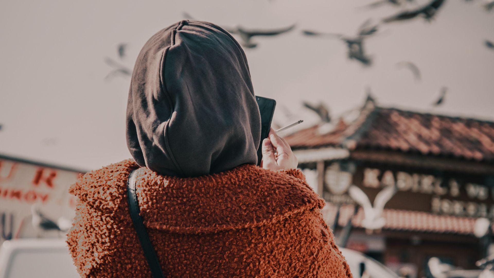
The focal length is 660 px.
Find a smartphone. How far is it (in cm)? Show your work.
Pixel: (265, 120)
Endpoints: (259, 164), (266, 97)
Size in the image = sqrt((266 - 259)^2 + (164 - 97)^2) = 67 px
True size: about 14.8 cm
Depth = focal length * true size / size in the image = 660 * 14.8 / 67 = 145.8 cm
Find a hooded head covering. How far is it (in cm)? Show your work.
Pixel: (191, 103)
Endpoints: (188, 20), (194, 176)
Size in the image = sqrt((194 - 188)^2 + (176 - 20)^2) = 156 px
True size: about 28.5 cm
Depth = focal length * true size / size in the image = 660 * 28.5 / 156 = 120.6 cm
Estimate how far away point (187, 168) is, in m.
1.205
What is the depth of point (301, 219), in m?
1.224
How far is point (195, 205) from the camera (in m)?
1.198
